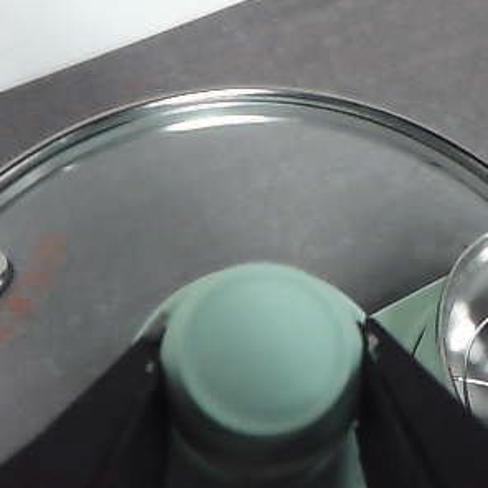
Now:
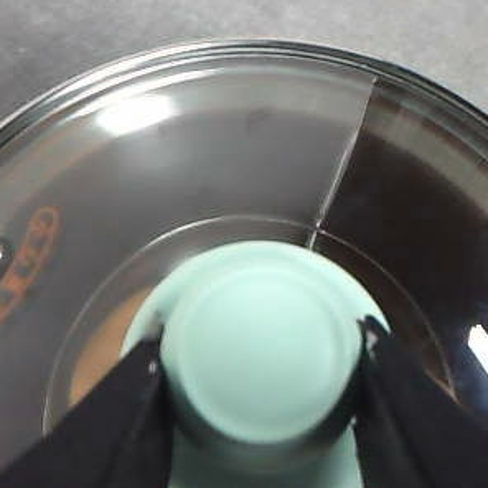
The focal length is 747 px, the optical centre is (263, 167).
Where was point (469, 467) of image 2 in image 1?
on the gripper
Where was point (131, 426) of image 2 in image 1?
on the gripper
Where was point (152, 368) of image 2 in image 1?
on the gripper
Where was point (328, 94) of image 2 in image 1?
out of view
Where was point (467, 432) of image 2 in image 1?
on the gripper
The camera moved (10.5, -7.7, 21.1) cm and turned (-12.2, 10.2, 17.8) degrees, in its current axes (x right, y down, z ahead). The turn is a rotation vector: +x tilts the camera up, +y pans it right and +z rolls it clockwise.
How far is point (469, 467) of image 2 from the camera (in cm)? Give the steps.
In image 1: it moves with the camera, so can't triangulate
Estimated depth ≈ 7.9 cm
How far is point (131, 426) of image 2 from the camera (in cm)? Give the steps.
In image 1: it moves with the camera, so can't triangulate
Estimated depth ≈ 9.1 cm
